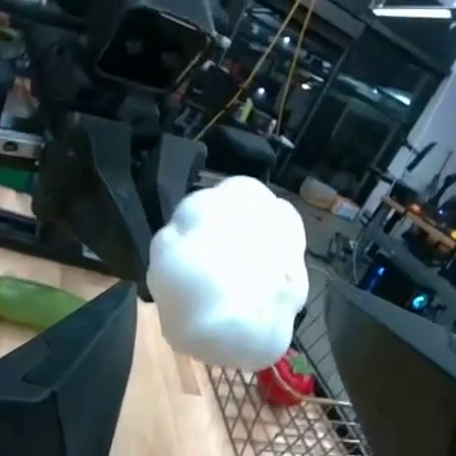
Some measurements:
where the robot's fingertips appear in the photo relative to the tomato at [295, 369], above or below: above
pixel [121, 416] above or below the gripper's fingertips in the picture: below
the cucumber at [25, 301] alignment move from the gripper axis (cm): left 19 / down 17
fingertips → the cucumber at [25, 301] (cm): 39
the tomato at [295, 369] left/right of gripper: right
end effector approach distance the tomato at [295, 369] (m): 0.31
